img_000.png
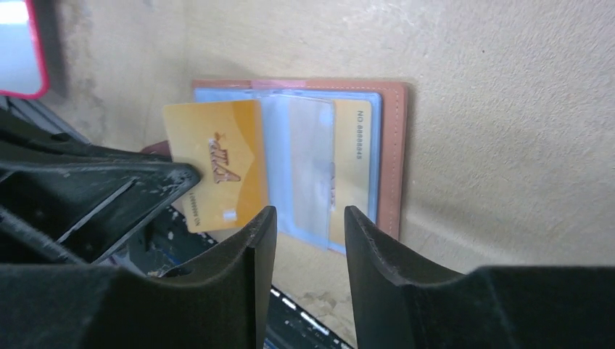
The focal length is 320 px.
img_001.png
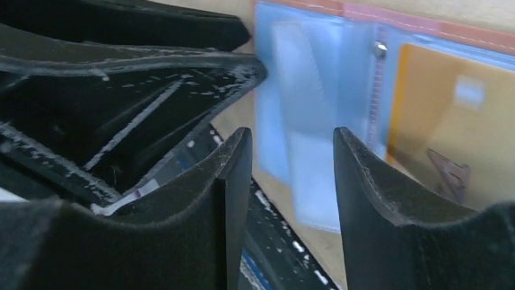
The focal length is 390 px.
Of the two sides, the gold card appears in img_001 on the right.
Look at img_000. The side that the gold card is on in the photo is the left.
